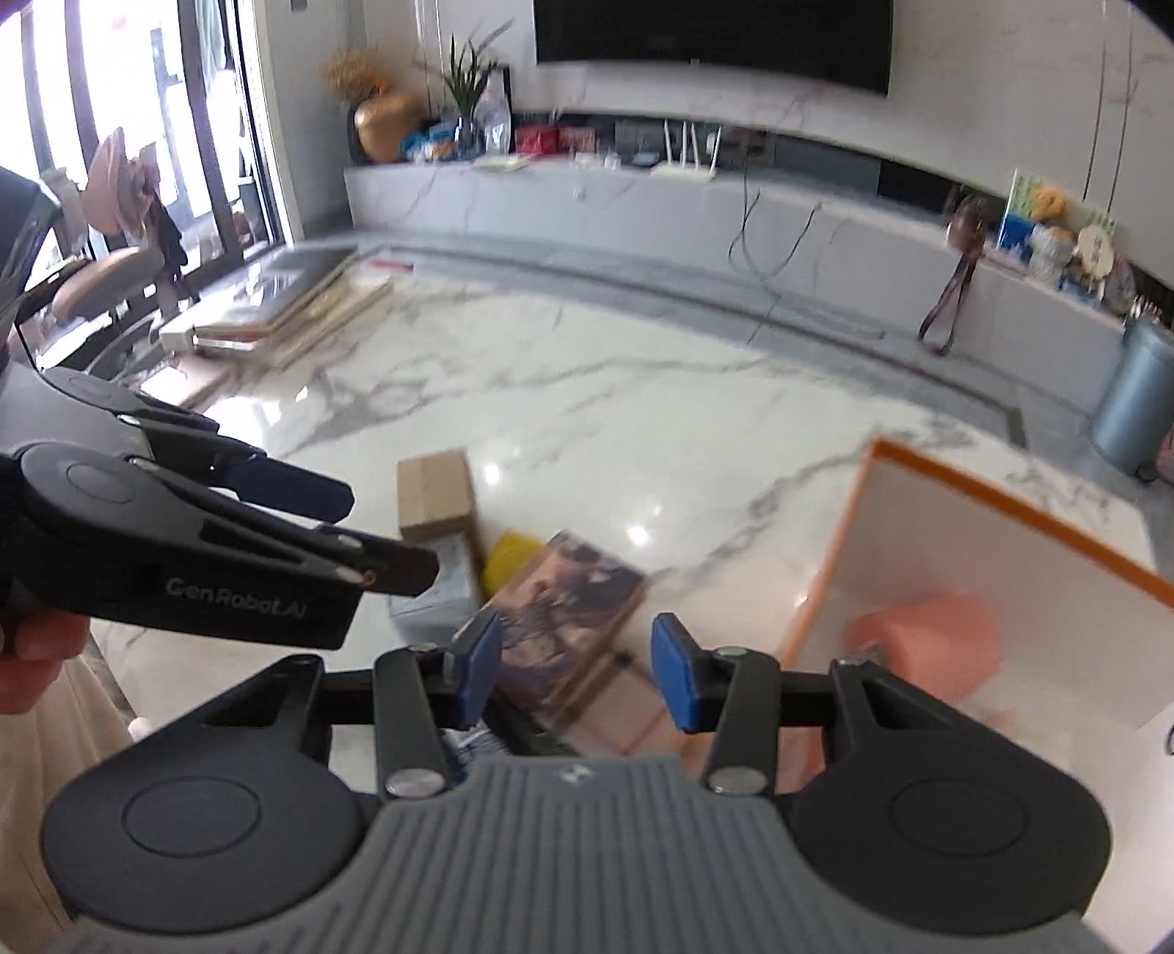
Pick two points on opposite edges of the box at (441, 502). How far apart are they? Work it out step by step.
Physical size ≈ 4.3 cm
Endpoints: (398, 504), (474, 501)
Size in the image = √((474 − 398)² + (504 − 501)²) = 76 px
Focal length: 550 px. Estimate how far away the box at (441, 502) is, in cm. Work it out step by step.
Distance from the camera = focal length × physical size / size in the image = 550 × 4.3 / 76 = 31.1 cm
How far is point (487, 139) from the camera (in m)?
1.862
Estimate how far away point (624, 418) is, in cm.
44.0
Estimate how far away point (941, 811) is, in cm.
4.5
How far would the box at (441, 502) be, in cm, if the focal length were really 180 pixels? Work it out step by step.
Distance from the camera = focal length × physical size / size in the image = 180 × 4.3 / 76 = 10.2 cm
